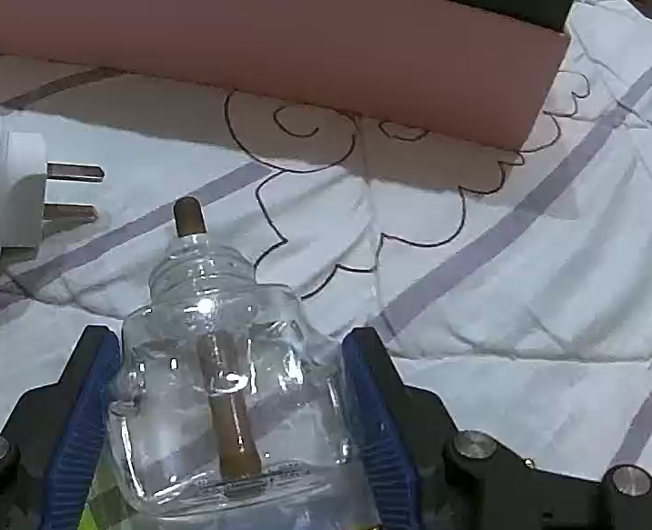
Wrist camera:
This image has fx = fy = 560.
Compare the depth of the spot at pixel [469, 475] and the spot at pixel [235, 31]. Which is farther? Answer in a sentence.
Between the spot at pixel [469, 475] and the spot at pixel [235, 31], the greater distance from the camera belongs to the spot at pixel [235, 31].
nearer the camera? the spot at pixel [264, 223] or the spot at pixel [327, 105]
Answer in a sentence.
In the comparison between the spot at pixel [264, 223] and the spot at pixel [327, 105], the closer to the camera is the spot at pixel [264, 223].
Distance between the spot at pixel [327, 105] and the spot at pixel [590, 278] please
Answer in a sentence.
The estimated distance from the spot at pixel [590, 278] to the spot at pixel [327, 105] is 3.8in.
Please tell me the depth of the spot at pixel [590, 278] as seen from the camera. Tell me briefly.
The depth at the spot at pixel [590, 278] is 5.8in.
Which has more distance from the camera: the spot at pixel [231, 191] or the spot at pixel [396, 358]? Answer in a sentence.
In terms of distance to the camera, between the spot at pixel [396, 358] and the spot at pixel [231, 191] the larger belongs to the spot at pixel [231, 191].
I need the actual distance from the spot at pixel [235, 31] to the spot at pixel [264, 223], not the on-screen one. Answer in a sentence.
The estimated distance from the spot at pixel [264, 223] to the spot at pixel [235, 31] is 2.4in.
